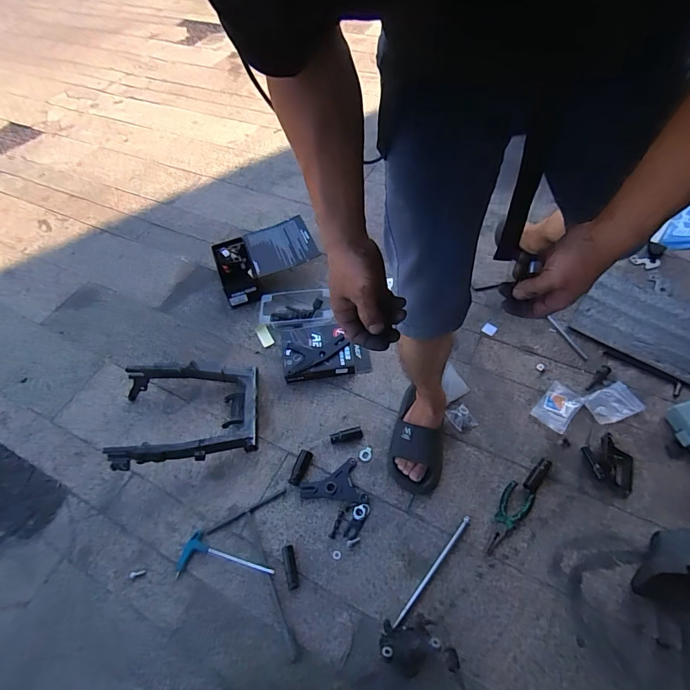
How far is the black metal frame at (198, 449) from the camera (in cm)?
94.9
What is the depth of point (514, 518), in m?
0.822
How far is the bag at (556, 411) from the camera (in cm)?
95.0
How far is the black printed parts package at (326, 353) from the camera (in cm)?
106.5
